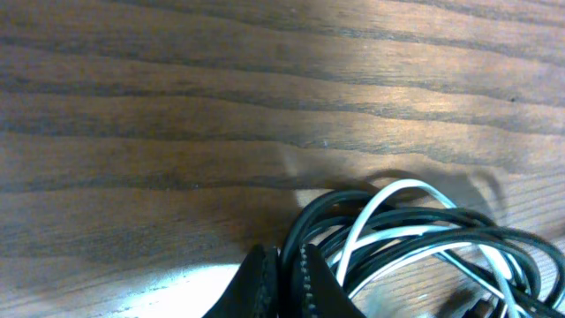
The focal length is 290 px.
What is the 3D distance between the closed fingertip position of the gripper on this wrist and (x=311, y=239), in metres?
0.01

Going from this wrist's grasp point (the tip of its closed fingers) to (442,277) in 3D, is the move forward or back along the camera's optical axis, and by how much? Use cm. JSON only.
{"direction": "forward", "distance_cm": 4.4}

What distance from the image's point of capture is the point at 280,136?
0.09m

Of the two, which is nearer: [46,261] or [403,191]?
[46,261]

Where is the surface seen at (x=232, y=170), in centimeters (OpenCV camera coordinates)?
(-1.6, 0.4, 9.0)

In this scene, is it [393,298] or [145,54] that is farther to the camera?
[393,298]

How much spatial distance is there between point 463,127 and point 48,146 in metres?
0.14

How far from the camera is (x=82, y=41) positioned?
69 millimetres

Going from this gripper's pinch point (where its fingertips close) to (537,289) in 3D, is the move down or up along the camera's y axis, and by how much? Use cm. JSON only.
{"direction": "down", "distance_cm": 2.4}

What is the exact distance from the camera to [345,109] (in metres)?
0.10

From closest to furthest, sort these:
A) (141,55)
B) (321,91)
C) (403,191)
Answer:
(141,55) < (321,91) < (403,191)

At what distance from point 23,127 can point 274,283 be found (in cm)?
7.5

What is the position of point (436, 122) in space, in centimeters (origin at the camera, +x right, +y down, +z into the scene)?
(6.1, -1.5, 11.5)

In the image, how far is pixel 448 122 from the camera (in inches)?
4.60

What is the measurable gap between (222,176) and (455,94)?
0.10 m

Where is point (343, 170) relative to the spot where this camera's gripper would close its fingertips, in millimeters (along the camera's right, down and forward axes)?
(22, -30, 9)

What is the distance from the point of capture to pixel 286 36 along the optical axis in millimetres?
86

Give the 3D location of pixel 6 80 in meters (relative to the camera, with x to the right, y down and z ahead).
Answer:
(-0.064, -0.018, 0.065)

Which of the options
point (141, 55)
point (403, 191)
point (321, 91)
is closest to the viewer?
point (141, 55)

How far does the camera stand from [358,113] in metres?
0.10

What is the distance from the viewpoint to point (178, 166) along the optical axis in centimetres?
8.4

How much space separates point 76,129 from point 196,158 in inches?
1.21

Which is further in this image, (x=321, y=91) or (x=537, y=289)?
(x=537, y=289)

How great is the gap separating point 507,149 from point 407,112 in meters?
0.07

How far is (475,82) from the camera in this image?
117mm

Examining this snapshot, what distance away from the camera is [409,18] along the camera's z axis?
0.324 ft
